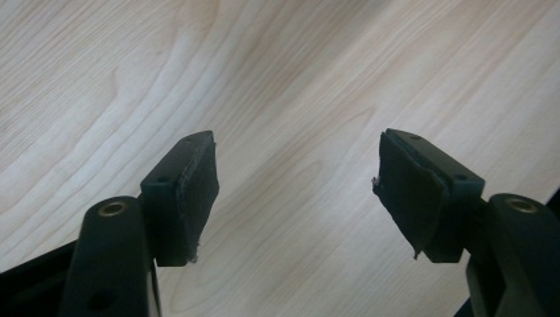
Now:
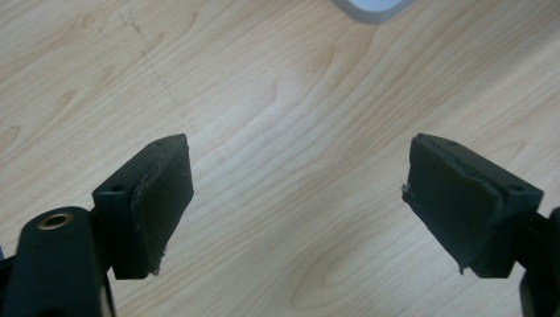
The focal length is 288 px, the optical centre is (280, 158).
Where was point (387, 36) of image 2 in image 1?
[235, 0]
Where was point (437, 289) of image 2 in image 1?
[303, 263]
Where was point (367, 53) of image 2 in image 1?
[215, 24]
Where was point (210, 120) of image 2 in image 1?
[42, 131]
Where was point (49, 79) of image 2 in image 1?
out of view
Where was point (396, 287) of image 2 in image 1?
[267, 269]
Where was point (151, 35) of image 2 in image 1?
out of view
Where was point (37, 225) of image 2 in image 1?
on the gripper
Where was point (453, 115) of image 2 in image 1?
[309, 88]
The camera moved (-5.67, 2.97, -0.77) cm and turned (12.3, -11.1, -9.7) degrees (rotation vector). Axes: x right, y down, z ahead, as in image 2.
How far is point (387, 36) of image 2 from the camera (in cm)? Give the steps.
Same point in image 1: (235, 0)
Lens distortion: small
With the camera's turn undone = (235, 0) rotated by (-12.3, 11.1, 9.7) degrees = (312, 73)
Parallax in x = 312 - 387 = -75 px
Pixels from centre = 312 - 280 = 32 px
Depth = (focal length * move right - pixels from centre * move ahead) / parallax = (288 * (-5.67) - 32 * (-0.77)) / (-75) = (-1632.96 - (-24.64)) / (-75) = -1608.32 / (-75) = 21.4 cm
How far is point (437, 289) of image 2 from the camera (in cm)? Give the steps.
Same point in image 1: (303, 263)
Lens distortion: small
With the camera's turn undone = (303, 263) rotated by (-12.3, 11.1, 9.7) degrees = (340, 353)
Parallax in x = 340 - 437 = -97 px
Pixels from centre = 340 - 280 = 60 px
Depth = (focal length * move right - pixels from centre * move ahead) / parallax = (288 * (-5.67) - 60 * (-0.77)) / (-97) = (-1632.96 - (-46.2)) / (-97) = -1586.76 / (-97) = 16.4 cm
